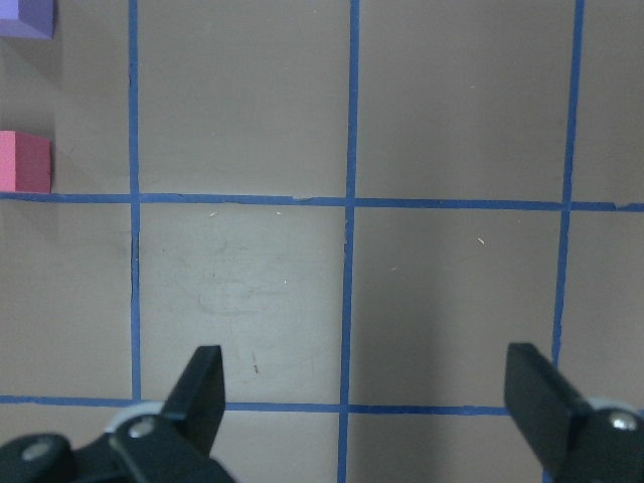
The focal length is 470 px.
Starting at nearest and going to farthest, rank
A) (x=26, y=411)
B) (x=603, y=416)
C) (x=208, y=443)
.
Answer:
(x=603, y=416)
(x=208, y=443)
(x=26, y=411)

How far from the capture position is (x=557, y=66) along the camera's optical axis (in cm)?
50.8

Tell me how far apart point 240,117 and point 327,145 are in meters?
0.099

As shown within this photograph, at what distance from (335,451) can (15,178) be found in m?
0.449

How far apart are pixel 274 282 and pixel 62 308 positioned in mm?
243

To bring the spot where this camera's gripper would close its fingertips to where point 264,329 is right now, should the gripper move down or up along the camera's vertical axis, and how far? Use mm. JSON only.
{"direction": "down", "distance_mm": 64}

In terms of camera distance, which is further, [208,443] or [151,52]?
[151,52]

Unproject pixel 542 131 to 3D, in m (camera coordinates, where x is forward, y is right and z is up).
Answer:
(0.515, 0.233, 0.119)

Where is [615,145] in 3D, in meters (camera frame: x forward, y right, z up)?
(0.516, 0.313, 0.104)

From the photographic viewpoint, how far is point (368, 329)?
0.535m

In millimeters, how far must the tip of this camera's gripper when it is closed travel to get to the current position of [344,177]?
376

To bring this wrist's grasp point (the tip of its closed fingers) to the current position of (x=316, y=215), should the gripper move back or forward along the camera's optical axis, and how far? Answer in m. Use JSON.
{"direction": "forward", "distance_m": 0.365}

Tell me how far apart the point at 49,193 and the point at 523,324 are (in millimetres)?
551

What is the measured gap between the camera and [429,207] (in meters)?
0.522

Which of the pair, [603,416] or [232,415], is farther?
[232,415]

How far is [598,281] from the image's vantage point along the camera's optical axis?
53.0cm

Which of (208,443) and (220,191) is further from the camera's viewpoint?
(220,191)

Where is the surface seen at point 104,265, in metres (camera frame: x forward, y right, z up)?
(0.529, -0.255, -0.029)

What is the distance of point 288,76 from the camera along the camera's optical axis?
0.511m

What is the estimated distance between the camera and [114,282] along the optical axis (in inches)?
20.90

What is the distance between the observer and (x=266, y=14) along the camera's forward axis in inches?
19.89

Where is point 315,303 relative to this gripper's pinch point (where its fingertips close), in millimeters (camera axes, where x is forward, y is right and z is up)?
(373, -28, -33)

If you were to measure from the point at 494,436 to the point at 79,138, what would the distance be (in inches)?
22.75

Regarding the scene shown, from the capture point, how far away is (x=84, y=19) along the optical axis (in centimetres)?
50.5

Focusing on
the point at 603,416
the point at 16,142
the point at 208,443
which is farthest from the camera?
the point at 16,142

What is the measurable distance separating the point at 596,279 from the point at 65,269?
598 mm

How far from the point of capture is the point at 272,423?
545 millimetres
